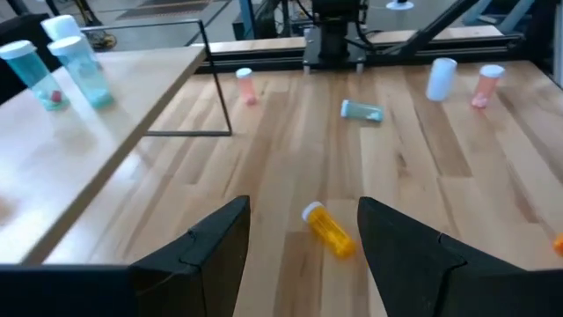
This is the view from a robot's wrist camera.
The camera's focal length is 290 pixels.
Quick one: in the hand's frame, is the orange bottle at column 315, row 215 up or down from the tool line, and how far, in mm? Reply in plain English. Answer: The gripper's vertical error to the orange bottle at column 315, row 215, expressed in its own frame, is 104 mm down.
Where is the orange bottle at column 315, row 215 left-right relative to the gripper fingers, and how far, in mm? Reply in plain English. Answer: The left/right gap between the gripper fingers and the orange bottle at column 315, row 215 measures 23 mm to the right.
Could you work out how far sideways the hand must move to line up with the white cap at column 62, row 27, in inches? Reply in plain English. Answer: The lateral move that lines the hand up with the white cap at column 62, row 27 is 10.3 in to the left.
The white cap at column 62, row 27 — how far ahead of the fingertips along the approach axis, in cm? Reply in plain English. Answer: Along the tool axis, the white cap at column 62, row 27 sits beyond the tool tip by 25.4 cm.
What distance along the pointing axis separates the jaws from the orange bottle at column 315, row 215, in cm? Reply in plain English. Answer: The gripper's remaining advance to be level with the orange bottle at column 315, row 215 is 17.1 cm.
